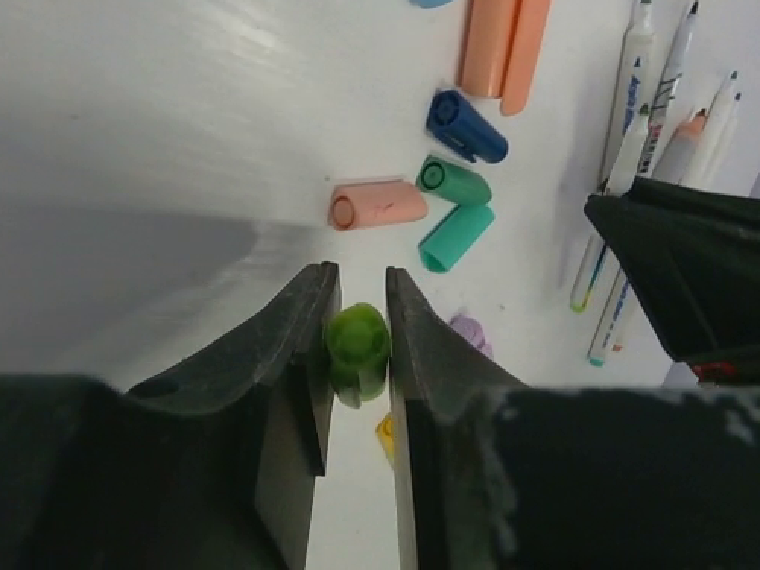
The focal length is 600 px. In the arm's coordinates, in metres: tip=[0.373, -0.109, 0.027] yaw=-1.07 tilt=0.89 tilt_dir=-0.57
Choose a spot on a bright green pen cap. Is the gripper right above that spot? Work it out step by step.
Bright green pen cap: at (354, 350)
Where the gripper would land: (303, 242)
Offset right in the picture ≈ -0.023 m (measured parallel to the ground, though from here the point appears right of the landing spot)
Offset up in the picture ≈ 0.004 m
Picture right, in the arm's axes = (cos(yaw), sin(yaw)) = (cos(-1.07), sin(-1.07)) = (0.480, -0.877)
Picture up, in the arm's axes = (-sin(yaw), cos(yaw)) = (0.877, 0.480)
Move = offset right * picture right + offset up * picture up = -0.023 * (0.480, -0.877) + 0.004 * (0.877, 0.480) = (-0.008, 0.022) m
New position = tip + move = (0.373, -0.109) + (-0.008, 0.022) = (0.365, -0.087) m
Distance to move = sqrt((-0.008)^2 + 0.022^2) = 0.023 m
Lined up (within 0.02 m)? 0.023 >= 0.02, so no
